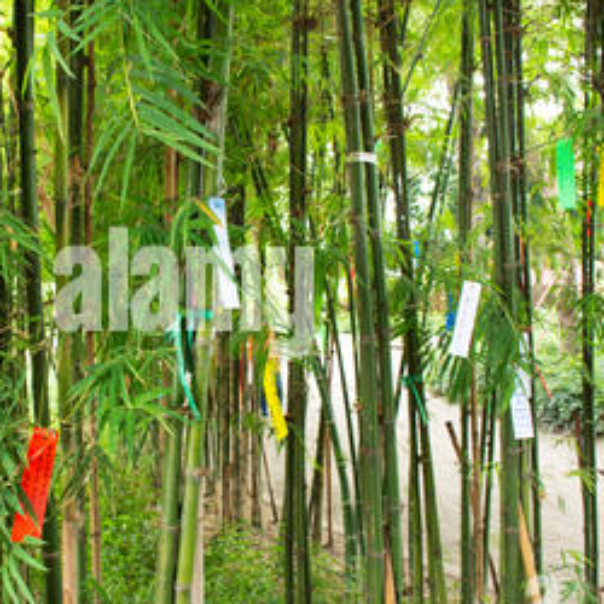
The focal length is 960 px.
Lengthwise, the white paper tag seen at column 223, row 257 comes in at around 16 cm.
